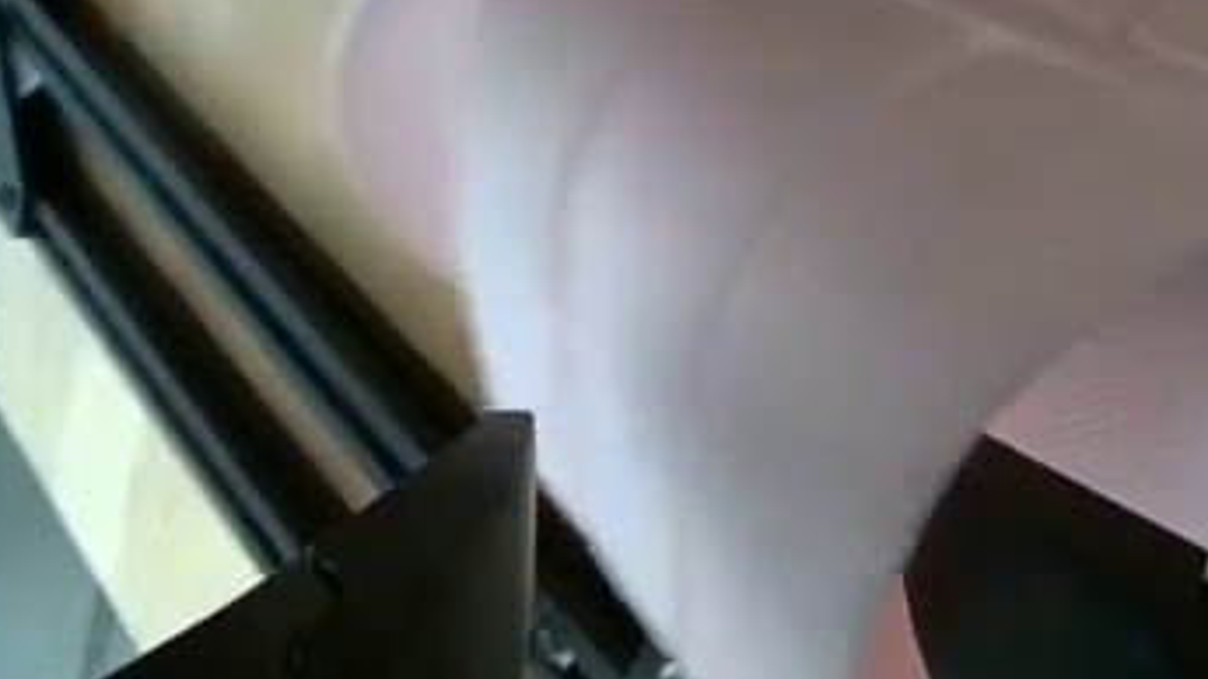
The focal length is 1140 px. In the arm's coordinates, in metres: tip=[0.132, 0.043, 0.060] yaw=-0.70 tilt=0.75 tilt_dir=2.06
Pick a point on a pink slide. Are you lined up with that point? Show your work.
Pink slide: at (849, 218)
Spot straight below the gripper: (683, 462)
Error right in the picture: about 0.019 m
Error up in the picture: about 0.024 m
Picture right, in the arm's axes = (cos(yaw), sin(yaw)) = (cos(-0.70), sin(-0.70)) = (0.765, -0.644)
Picture up, in the arm's axes = (-sin(yaw), cos(yaw)) = (0.644, 0.765)
Move = error right * picture right + error up * picture up = 0.019 * (0.765, -0.644) + 0.024 * (0.644, 0.765) = (0.030, 0.006) m
Target = tip + move = (0.132, 0.043) + (0.030, 0.006) = (0.162, 0.049) m
Length of the move = sqrt(0.030^2 + 0.006^2) = 0.031 m
Lined up (within 0.02 m)? 0.031 >= 0.02, so no
